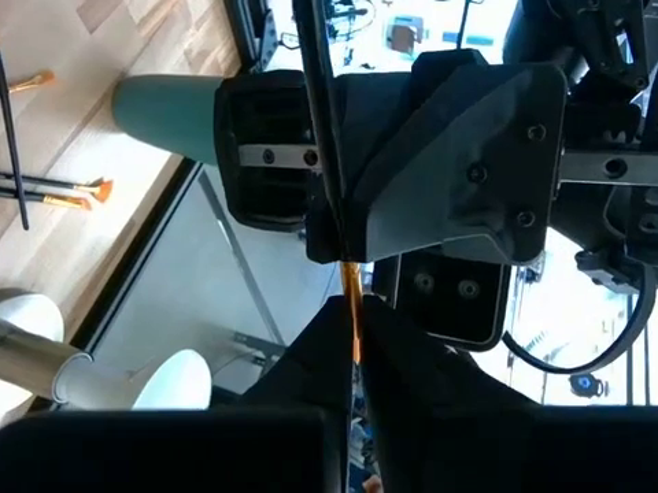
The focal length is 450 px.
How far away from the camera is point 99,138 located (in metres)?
0.400

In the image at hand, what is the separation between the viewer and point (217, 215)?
8.051ft

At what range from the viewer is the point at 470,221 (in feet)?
0.405

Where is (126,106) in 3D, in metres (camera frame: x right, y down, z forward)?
(-0.183, -0.127, 0.397)

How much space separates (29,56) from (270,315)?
347.8cm

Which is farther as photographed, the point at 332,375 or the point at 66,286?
the point at 66,286

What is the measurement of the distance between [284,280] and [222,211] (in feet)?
4.738

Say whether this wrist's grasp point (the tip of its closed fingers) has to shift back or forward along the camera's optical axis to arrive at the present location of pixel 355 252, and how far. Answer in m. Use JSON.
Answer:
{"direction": "back", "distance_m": 0.018}

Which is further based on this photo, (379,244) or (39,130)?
(39,130)

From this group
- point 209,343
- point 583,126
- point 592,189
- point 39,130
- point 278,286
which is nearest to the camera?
point 583,126

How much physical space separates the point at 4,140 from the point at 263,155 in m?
0.249

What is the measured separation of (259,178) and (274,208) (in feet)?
0.051

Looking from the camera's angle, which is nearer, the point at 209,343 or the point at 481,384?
the point at 481,384

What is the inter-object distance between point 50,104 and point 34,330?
0.596ft

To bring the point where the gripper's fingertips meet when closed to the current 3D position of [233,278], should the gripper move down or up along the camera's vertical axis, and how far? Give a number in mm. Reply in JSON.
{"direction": "down", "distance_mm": 189}

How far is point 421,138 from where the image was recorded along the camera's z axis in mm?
102

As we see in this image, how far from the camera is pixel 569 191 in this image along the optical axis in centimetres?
21.3

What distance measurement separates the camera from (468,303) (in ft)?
0.602

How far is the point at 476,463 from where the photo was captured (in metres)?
0.046

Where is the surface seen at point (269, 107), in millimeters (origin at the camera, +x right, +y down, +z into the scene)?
(-24, -57, 182)

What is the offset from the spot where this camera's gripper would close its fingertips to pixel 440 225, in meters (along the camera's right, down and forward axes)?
(0.019, -0.023, 0.002)

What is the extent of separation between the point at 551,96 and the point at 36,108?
361 millimetres

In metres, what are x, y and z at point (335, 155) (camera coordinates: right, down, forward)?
(0.001, -0.019, 0.091)

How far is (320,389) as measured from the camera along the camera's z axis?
0.063 metres

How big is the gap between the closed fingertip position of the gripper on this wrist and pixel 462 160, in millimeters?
48

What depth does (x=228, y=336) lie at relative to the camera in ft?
9.743

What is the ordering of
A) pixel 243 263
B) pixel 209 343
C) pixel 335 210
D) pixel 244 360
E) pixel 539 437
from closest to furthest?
1. pixel 539 437
2. pixel 335 210
3. pixel 209 343
4. pixel 243 263
5. pixel 244 360
